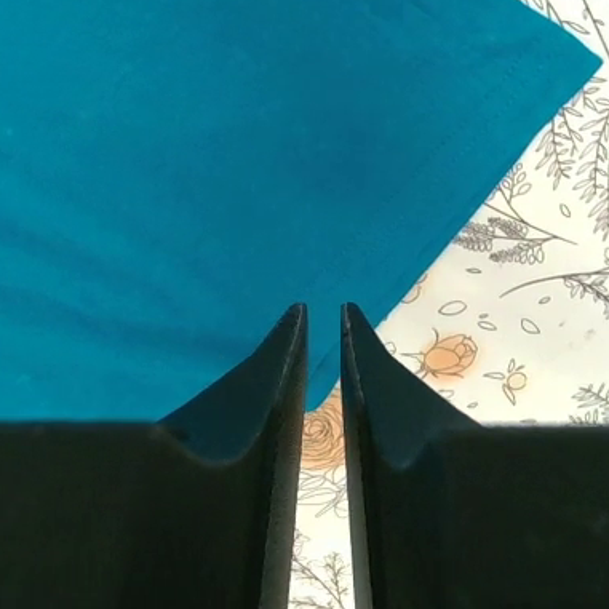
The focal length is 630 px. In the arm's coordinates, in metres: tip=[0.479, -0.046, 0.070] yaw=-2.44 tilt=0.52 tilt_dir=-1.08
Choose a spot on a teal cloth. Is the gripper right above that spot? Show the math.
Teal cloth: pixel (152, 96)
Going straight down, the gripper lands at: (303, 230)
Error right in the picture ≈ -0.043 m
Error up in the picture ≈ 0.043 m
Picture right, in the arm's axes = (cos(yaw), sin(yaw)) = (cos(-2.44), sin(-2.44)) = (-0.764, -0.645)
Picture up, in the arm's axes = (-sin(yaw), cos(yaw)) = (0.645, -0.764)
Move = error right * picture right + error up * picture up = -0.043 * (-0.764, -0.645) + 0.043 * (0.645, -0.764) = (0.061, -0.005) m
New position = tip + move = (0.479, -0.046) + (0.061, -0.005) = (0.540, -0.051) m
Length of the move = sqrt(0.061^2 + (-0.005)^2) = 0.061 m
Lined up (within 0.02 m)? 0.061 >= 0.02, so no
